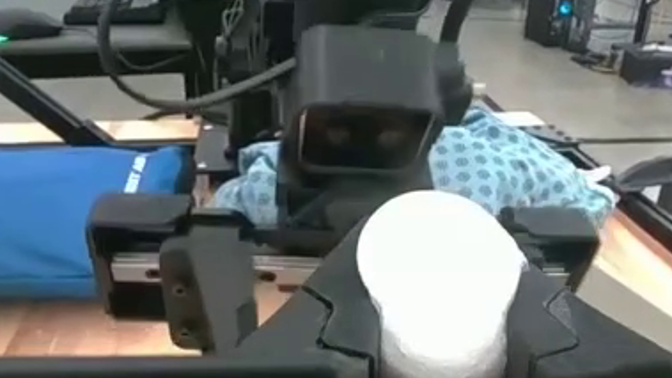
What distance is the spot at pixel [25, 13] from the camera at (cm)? Looks like 86.7cm.
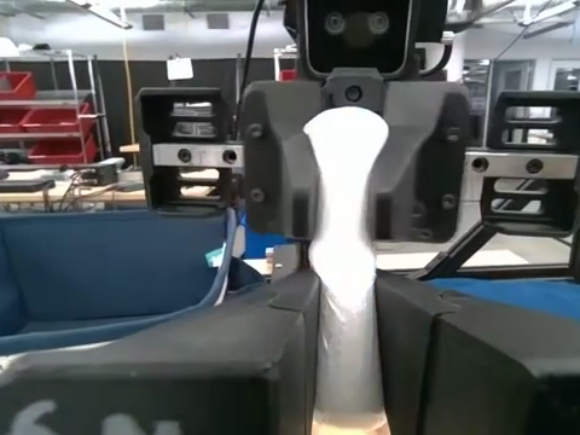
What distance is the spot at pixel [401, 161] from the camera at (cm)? Looks like 10.6cm.
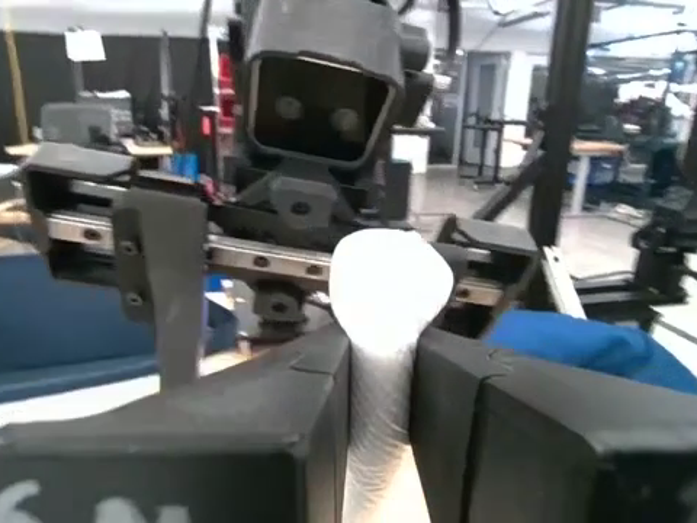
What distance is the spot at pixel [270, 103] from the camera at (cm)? Looks like 15.5cm.
